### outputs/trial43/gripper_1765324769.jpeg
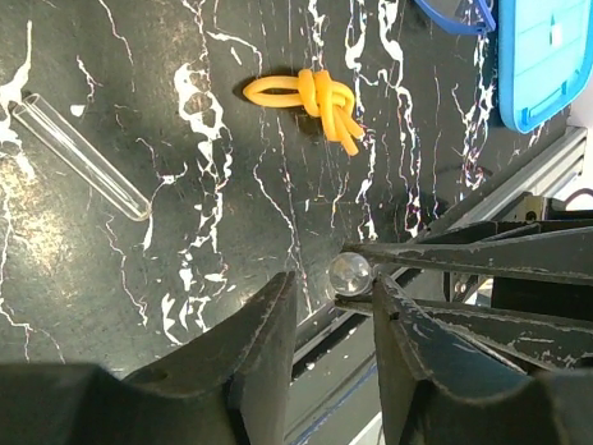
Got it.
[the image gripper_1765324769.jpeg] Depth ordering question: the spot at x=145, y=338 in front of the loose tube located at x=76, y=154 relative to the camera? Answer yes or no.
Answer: no
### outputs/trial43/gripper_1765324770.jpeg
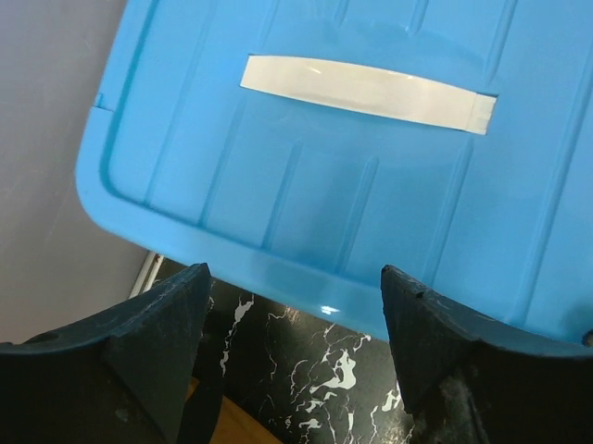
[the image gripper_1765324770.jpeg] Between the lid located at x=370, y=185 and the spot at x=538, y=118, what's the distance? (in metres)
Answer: 0.091 m
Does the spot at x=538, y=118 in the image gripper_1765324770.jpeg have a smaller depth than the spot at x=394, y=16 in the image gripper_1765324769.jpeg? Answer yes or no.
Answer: yes
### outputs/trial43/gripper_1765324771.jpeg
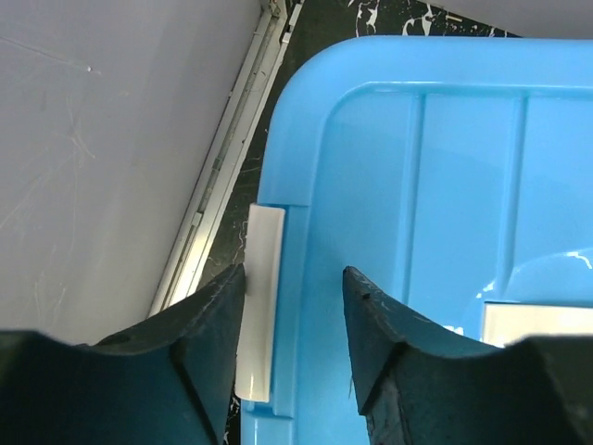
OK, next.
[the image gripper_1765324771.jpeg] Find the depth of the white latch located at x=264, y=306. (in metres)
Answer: 0.145 m
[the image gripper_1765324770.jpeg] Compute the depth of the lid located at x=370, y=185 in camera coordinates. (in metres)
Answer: 0.198 m
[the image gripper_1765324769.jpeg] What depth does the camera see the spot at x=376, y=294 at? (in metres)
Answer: 0.127 m
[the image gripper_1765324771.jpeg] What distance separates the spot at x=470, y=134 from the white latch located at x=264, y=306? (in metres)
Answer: 0.111 m
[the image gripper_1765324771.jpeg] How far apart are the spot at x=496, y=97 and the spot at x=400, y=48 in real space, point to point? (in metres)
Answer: 0.045 m
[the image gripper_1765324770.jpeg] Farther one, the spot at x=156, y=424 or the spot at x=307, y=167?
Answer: the spot at x=307, y=167
